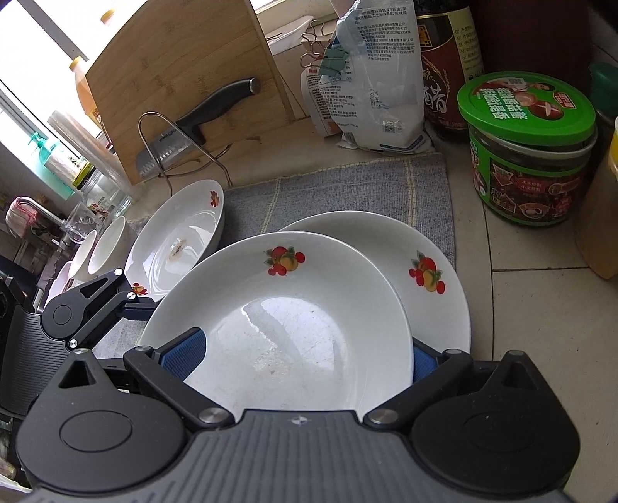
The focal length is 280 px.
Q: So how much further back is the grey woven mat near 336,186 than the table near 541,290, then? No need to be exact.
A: 13 cm.
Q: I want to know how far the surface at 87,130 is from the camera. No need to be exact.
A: 42 cm.
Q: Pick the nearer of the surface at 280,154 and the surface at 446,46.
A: The surface at 446,46.
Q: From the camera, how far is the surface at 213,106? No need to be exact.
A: 27 cm.
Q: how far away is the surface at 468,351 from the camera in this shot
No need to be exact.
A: 12 cm.
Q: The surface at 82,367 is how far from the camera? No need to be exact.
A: 7 cm.
